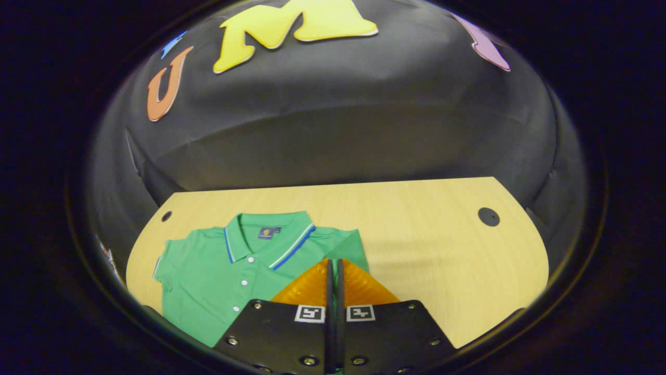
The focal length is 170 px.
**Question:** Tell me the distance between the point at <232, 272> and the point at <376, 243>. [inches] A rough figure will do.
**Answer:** ~9 inches

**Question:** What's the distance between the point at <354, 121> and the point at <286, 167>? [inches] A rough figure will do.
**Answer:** approx 7 inches

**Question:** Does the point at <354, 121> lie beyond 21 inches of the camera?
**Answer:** No

